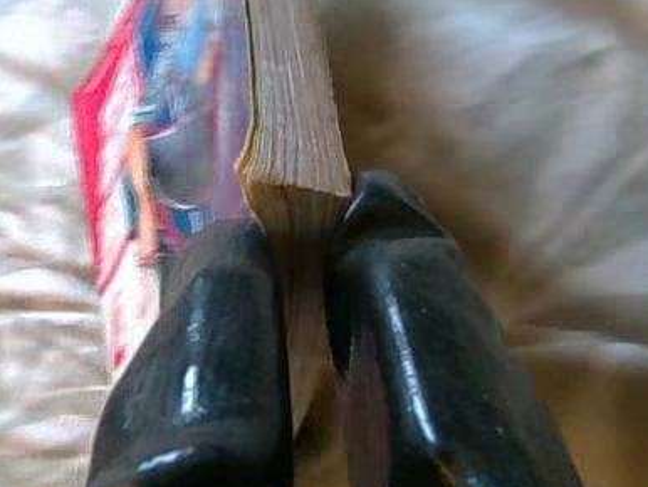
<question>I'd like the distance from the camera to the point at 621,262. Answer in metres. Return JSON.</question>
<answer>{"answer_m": 0.15}</answer>
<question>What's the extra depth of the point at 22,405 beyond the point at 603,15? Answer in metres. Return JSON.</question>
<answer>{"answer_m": 0.06}</answer>
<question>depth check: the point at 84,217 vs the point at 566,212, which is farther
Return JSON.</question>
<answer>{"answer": "point at 84,217"}</answer>
